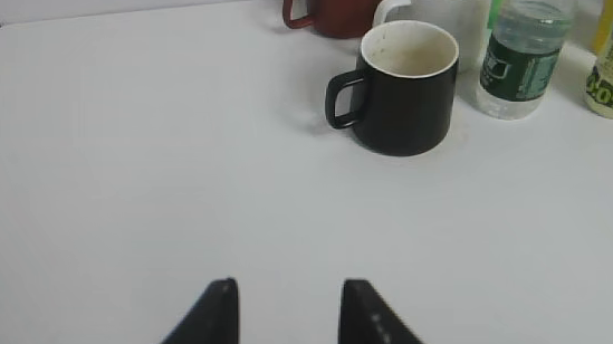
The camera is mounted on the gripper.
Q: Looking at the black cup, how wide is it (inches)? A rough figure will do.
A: 4
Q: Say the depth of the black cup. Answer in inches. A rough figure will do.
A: 17
